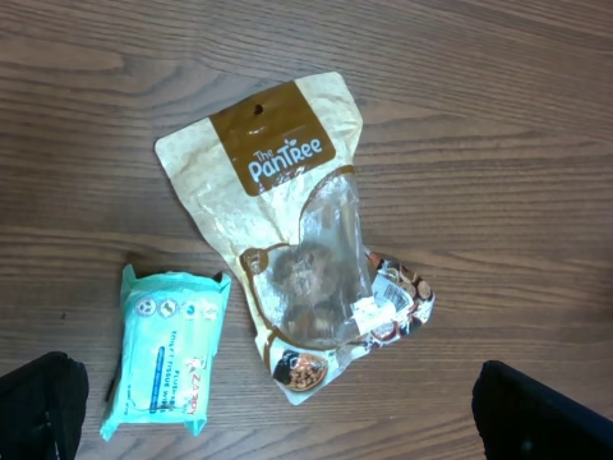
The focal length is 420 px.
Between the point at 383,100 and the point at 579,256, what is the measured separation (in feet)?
0.909

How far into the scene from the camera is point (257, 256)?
312 millimetres

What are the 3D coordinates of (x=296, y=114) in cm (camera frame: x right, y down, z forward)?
(-0.7, -8.1, 29.1)

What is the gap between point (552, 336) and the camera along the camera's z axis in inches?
17.84

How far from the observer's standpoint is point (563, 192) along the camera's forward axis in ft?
1.403

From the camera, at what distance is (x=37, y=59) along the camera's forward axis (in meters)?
0.255

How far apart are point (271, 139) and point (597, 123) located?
346 mm

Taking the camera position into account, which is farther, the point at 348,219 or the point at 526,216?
the point at 526,216

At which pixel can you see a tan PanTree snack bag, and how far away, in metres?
[300,217], 0.301 metres

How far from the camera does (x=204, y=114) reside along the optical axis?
0.973 feet

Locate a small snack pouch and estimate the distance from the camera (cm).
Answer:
(383, 307), 31.0 cm

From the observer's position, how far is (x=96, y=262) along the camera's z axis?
28.5cm

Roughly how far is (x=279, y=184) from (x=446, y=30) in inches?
8.06

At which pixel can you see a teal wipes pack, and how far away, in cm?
(166, 345), 28.6 cm

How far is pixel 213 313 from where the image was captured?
30.2 centimetres

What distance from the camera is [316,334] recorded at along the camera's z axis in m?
0.318

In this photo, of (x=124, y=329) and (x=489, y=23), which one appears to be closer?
(x=124, y=329)

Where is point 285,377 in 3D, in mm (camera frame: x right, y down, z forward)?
(-17, 113, 318)

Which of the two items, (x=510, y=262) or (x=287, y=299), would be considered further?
(x=510, y=262)

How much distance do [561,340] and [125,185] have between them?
0.459m
